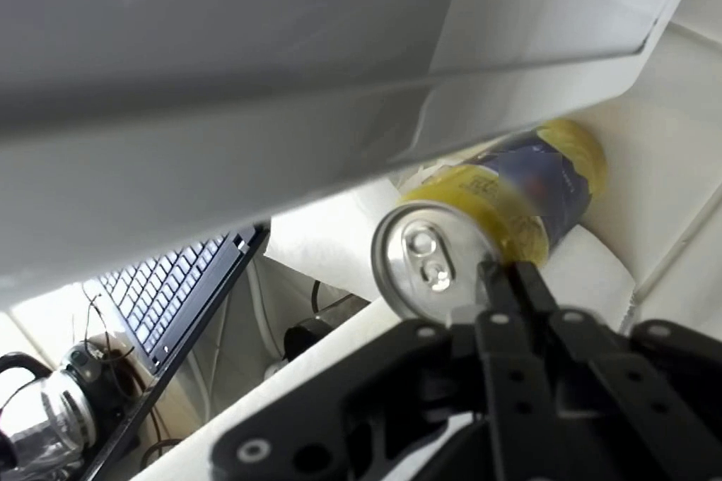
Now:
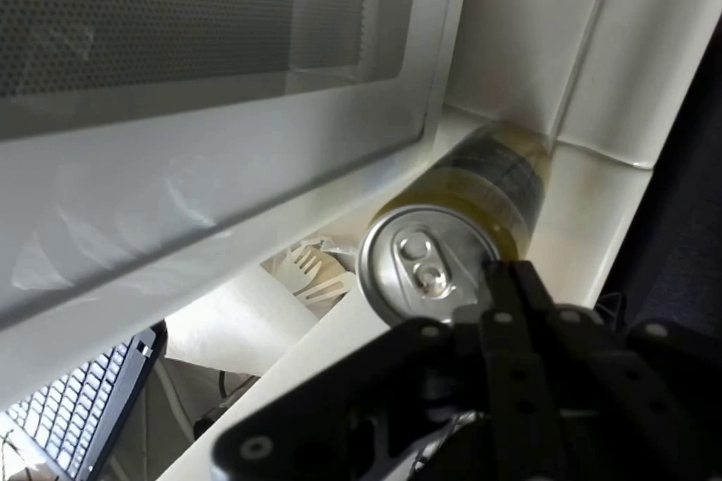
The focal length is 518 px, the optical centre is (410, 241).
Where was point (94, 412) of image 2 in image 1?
[179, 295]
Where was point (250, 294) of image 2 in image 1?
[370, 205]
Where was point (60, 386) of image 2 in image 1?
[151, 262]
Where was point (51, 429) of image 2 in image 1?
[136, 302]
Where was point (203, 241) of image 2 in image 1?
[445, 80]
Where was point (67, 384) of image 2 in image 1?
[158, 262]
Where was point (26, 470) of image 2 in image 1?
[106, 334]
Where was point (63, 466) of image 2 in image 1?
[140, 339]
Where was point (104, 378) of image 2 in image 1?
[195, 264]
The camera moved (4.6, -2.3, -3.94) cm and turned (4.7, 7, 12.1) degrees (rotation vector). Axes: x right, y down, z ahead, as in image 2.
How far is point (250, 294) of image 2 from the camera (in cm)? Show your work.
In image 1: (370, 205)
Lens distortion: small
With the camera's turn undone = (370, 205) rotated by (-4.7, -7, -12.1) degrees = (304, 263)
Disparity in x = 304 − 250 = 54 px
Pixels from centre = 304 − 410 = -106 px
Depth = (focal length × move right − pixels from centre × move ahead) / disparity = (518 × 4.6 − (-106) × (-3.94)) / 54 = (2382.8 − 417.64) / 54 = 1965.16 / 54 = 36.4 cm
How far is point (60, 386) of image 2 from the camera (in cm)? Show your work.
In image 1: (151, 262)
Lens distortion: small
With the camera's turn undone = (151, 262) rotated by (-4.7, -7, -12.1) degrees = (79, 373)
Disparity in x = 79 − 60 = 19 px
Pixels from centre = 79 − 410 = -331 px
Depth = (focal length × move right − pixels from centre × move ahead) / disparity = (518 × 4.6 − (-331) × (-3.94)) / 19 = (2382.8 − 1304.14) / 19 = 1078.66 / 19 = 56.8 cm
